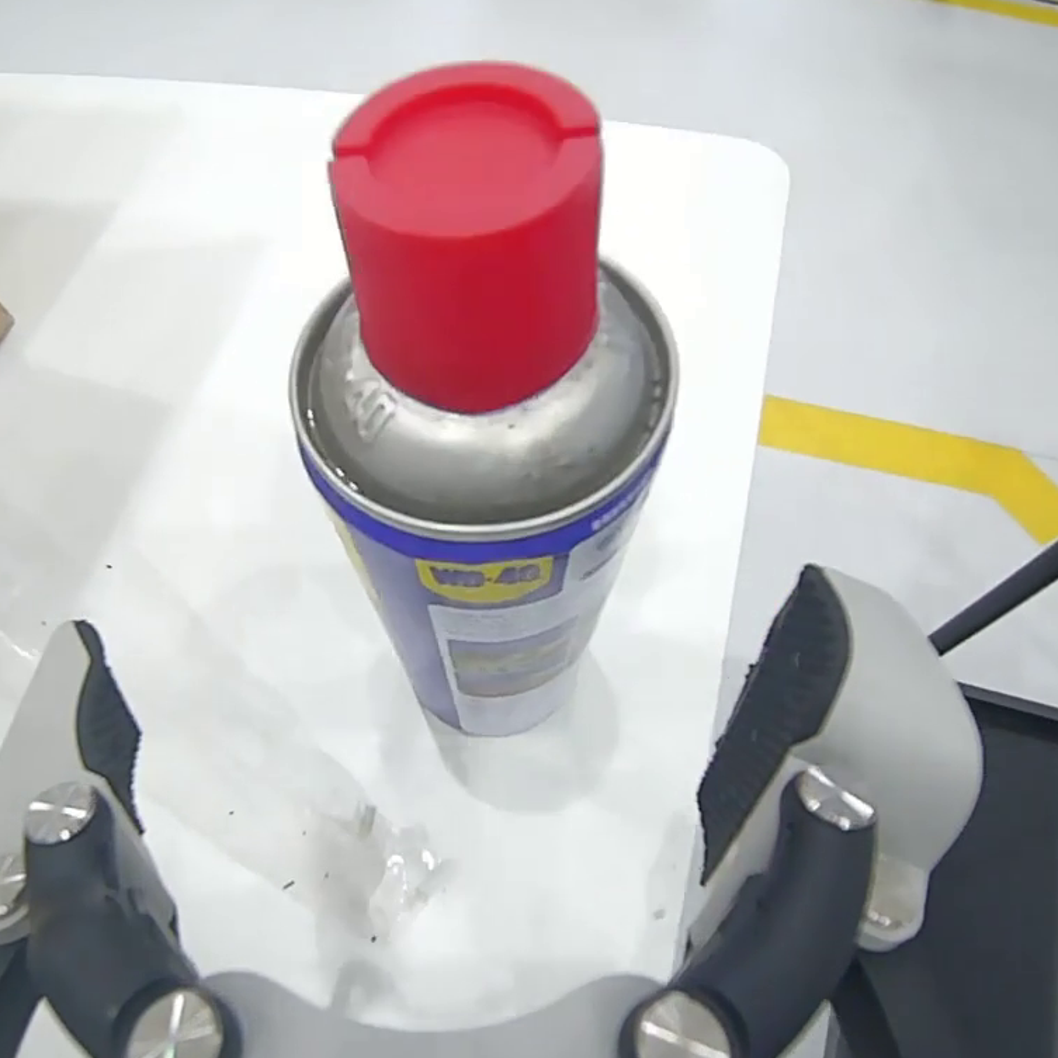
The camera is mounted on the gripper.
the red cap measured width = 3.0 cm
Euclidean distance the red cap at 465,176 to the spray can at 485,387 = 2.6 cm
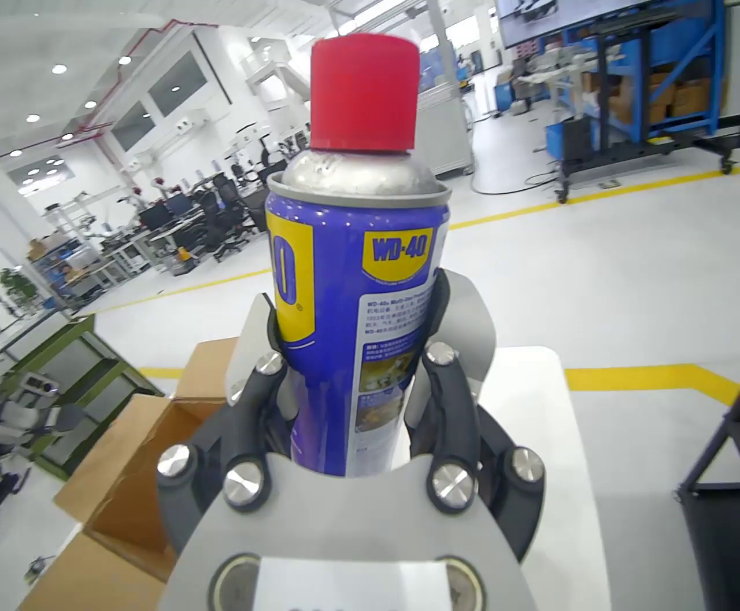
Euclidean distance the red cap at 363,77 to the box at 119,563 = 54.8 cm
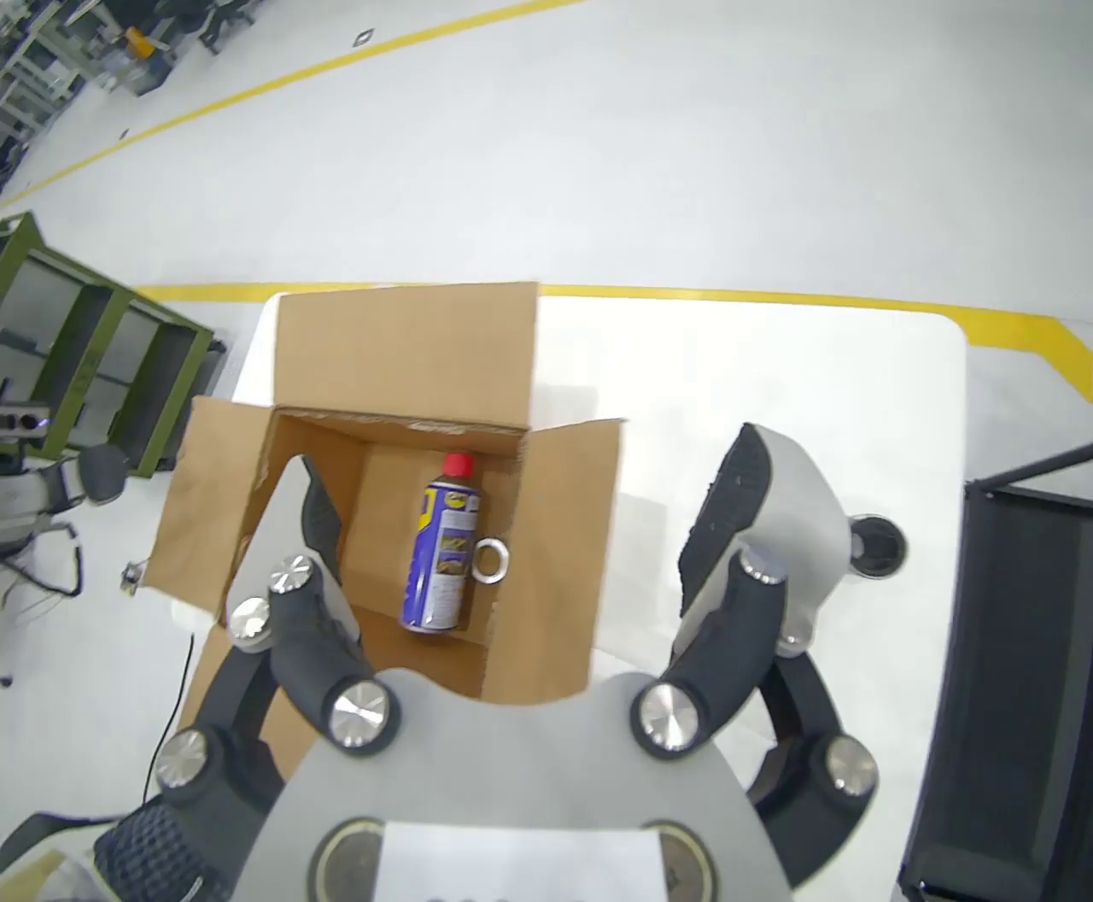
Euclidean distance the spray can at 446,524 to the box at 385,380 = 16.6 cm
